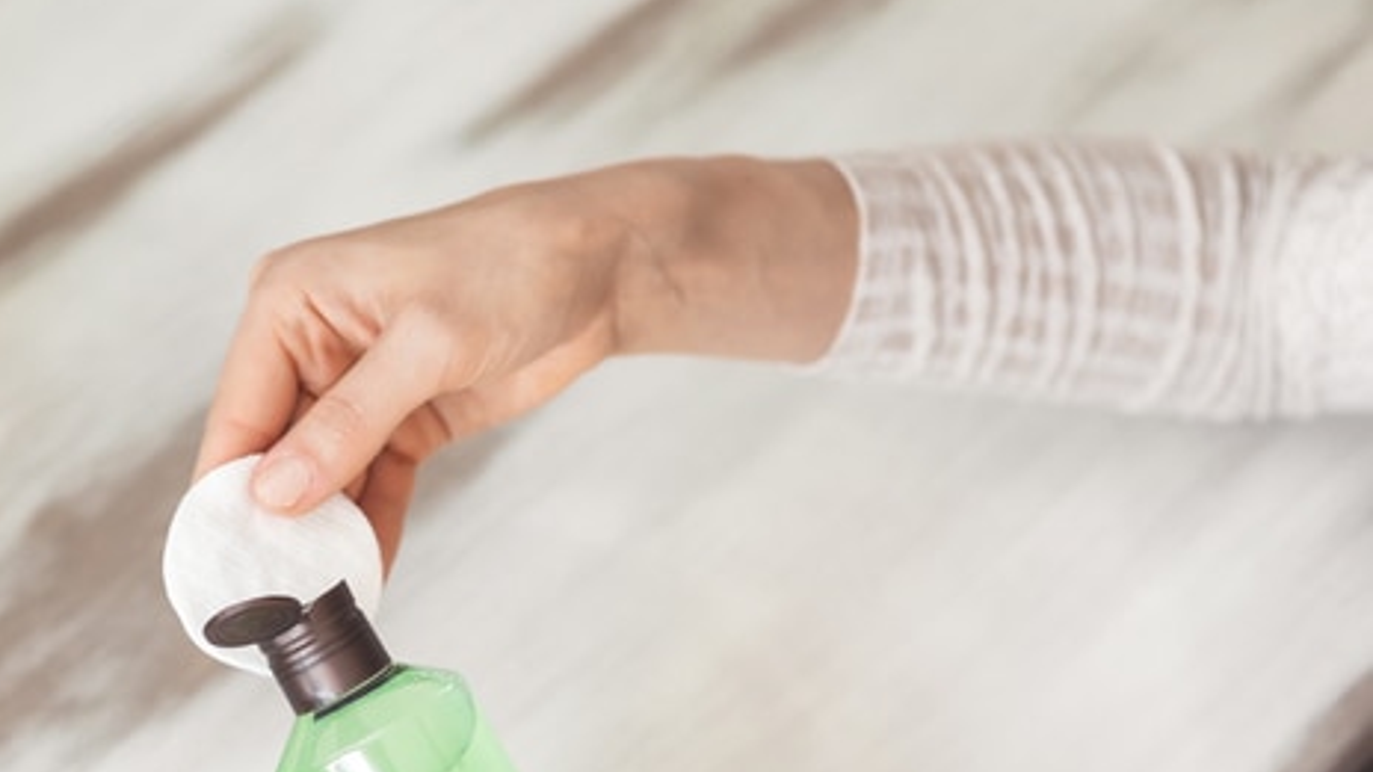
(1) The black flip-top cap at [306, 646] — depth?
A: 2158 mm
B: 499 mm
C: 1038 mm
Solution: C
